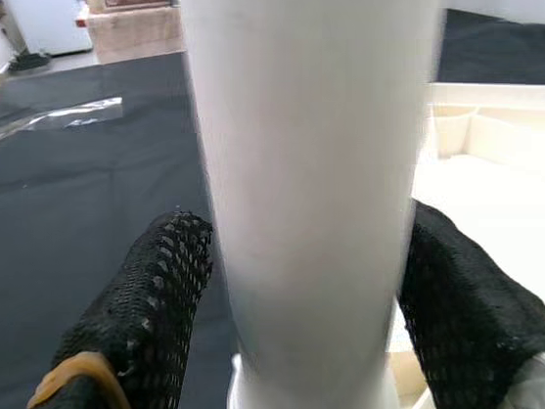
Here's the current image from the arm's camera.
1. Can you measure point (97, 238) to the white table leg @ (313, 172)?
230 millimeters
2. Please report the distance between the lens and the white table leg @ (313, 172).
55 millimeters
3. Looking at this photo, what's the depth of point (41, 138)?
375 millimeters
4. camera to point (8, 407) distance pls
163 millimeters
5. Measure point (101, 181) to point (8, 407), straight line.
177 millimeters
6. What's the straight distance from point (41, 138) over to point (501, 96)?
414 millimeters
